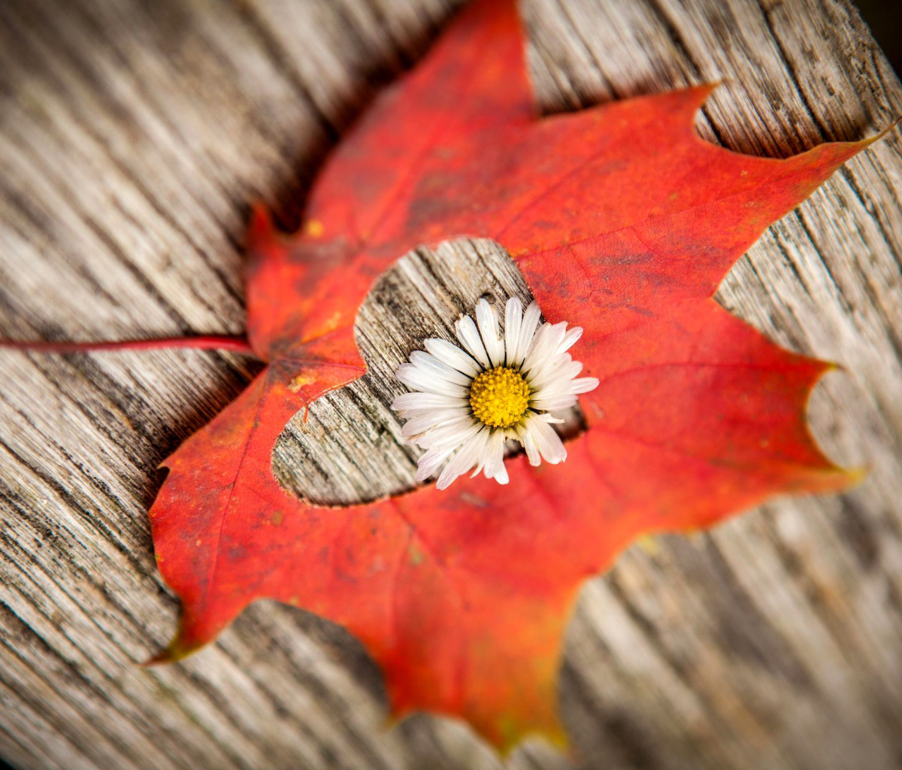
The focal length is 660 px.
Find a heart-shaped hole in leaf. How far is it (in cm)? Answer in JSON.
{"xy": [386, 339], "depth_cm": 7.1}
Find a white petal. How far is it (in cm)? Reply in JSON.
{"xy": [425, 401], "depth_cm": 7.0}
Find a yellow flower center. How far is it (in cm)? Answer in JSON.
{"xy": [500, 397], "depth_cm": 6.9}
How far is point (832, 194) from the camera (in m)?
0.07
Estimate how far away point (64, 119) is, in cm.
6.0
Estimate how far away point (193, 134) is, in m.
0.06
